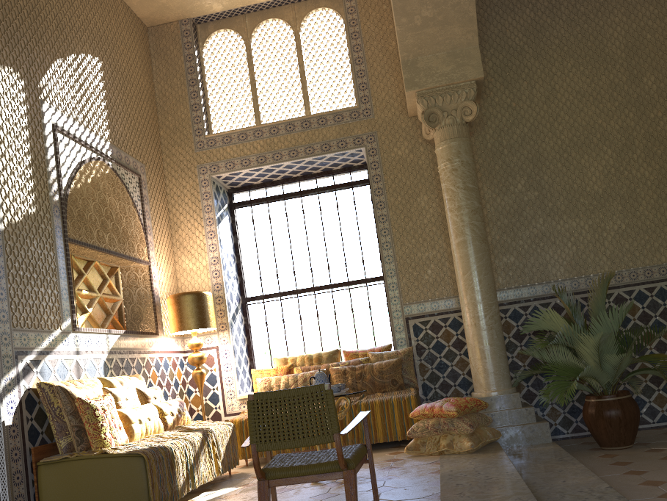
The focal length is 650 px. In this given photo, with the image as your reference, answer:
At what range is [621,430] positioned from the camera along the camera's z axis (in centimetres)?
861

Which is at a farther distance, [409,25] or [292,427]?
[409,25]

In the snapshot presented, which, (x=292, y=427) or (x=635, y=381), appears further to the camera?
(x=635, y=381)

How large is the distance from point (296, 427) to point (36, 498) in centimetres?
377

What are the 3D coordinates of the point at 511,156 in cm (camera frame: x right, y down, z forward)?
(299, -157, 1100)

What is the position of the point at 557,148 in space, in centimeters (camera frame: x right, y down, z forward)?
(372, -169, 1090)

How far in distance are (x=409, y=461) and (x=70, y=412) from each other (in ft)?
13.2

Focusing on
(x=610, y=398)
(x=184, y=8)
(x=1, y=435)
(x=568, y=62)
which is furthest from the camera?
(x=184, y=8)

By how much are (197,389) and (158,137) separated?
4.60 m

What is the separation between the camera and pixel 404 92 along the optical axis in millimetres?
11463

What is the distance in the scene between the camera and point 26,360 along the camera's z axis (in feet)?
22.9

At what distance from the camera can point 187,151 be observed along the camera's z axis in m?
12.0

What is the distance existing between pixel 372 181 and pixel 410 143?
0.91 meters

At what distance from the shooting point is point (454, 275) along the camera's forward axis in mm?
10836

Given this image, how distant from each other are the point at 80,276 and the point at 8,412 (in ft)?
9.00

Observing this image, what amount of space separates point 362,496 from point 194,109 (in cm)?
811

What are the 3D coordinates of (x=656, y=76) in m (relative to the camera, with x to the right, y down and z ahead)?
(5.29, -2.83, 10.81)

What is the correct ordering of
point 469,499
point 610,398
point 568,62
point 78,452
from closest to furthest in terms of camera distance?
point 469,499, point 78,452, point 610,398, point 568,62

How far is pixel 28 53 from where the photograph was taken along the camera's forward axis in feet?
27.0

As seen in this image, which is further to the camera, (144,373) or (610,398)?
(144,373)

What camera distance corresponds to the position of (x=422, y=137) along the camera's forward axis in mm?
11292

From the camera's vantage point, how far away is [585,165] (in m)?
10.8

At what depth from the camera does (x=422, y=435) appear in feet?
27.3
